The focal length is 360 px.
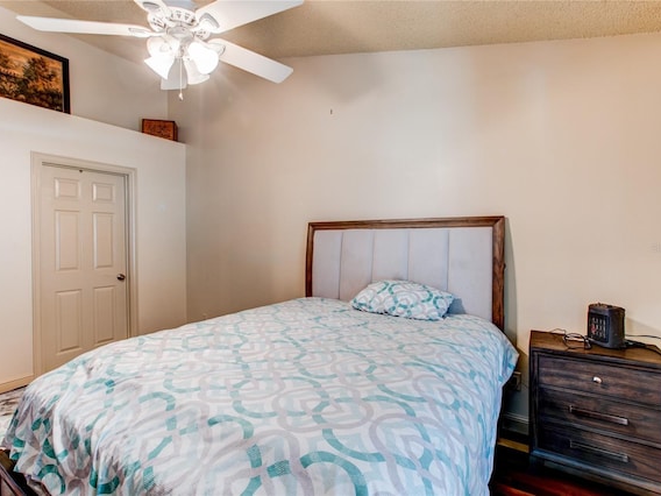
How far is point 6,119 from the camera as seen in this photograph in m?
2.66

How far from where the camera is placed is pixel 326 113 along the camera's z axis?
304 centimetres

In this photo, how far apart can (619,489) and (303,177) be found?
2.82 m

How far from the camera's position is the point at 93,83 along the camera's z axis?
3.48 metres

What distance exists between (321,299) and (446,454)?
189 centimetres

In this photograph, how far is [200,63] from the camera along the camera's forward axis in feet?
6.45

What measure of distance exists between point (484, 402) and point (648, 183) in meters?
1.69

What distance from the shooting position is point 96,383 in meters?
1.18

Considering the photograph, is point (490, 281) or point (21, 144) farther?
point (21, 144)

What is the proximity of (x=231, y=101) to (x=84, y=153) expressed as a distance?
4.63ft

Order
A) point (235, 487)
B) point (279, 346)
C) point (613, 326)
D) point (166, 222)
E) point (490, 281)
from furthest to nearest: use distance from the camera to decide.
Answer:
point (166, 222) > point (490, 281) > point (613, 326) > point (279, 346) > point (235, 487)

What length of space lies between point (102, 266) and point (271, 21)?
269 centimetres

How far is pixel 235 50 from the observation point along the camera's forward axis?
6.61 feet

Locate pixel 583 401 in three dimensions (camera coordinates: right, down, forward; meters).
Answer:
(1.29, 0.78, 1.87)

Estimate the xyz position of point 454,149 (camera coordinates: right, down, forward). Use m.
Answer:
(0.86, -0.69, 2.54)

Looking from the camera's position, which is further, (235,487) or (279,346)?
(279,346)

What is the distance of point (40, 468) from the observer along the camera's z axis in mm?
1116

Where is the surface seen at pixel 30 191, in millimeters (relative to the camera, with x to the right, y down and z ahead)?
(-2407, -453, 2830)

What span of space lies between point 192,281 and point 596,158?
3.68 meters

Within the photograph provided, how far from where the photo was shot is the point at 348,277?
9.26 ft

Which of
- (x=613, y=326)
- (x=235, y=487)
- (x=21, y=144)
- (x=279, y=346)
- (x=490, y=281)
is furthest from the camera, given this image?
(x=21, y=144)

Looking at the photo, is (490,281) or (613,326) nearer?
(613,326)

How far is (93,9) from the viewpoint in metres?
2.67
